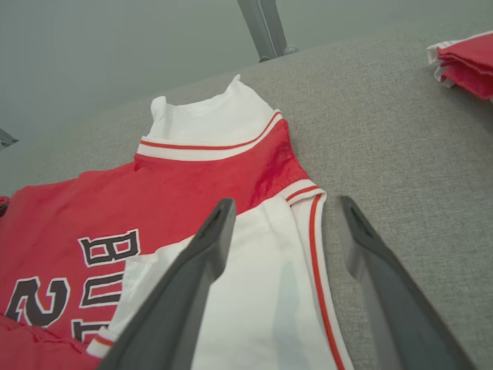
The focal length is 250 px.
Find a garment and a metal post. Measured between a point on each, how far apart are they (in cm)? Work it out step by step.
Garment: pixel (194, 174), depth ~ 22.1 cm
Metal post: pixel (263, 26), depth ~ 57.1 cm
Gap across the image ~ 35.4 cm
Depth gap = 57.1 - 22.1 = 35.0 cm
Straight-line distance = sqrt(gap across the image**2 + depth gap**2) = sqrt(35.4**2 + 35.0**2) = 49.8 cm
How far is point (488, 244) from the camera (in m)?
0.138
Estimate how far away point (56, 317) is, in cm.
19.0
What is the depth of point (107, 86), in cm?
70.6
